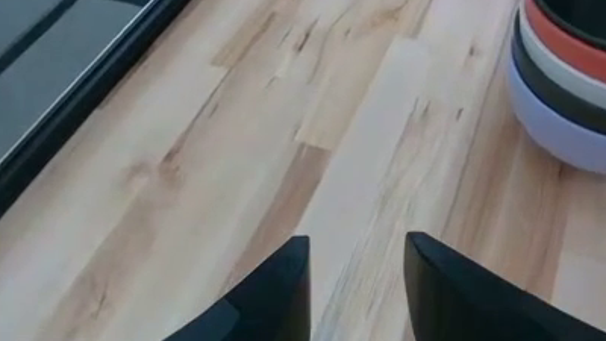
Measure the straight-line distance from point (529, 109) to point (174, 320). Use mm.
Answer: 271 mm
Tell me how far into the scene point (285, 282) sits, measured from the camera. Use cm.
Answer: 8.0 cm
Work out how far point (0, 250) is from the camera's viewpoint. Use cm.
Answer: 37.5 cm
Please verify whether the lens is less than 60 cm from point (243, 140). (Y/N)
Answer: Y
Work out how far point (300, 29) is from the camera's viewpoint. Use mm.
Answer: 486 mm
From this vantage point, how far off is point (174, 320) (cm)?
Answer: 33.0 cm
